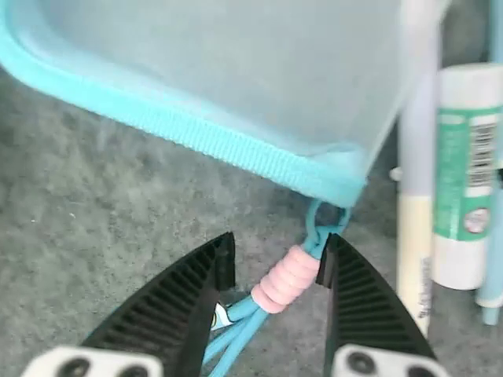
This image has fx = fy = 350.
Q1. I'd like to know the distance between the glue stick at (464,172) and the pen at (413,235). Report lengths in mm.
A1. 29 mm.

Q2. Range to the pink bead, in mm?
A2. 146 mm.

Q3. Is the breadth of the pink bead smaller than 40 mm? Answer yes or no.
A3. Yes.

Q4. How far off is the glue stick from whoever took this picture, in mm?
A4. 121 mm.

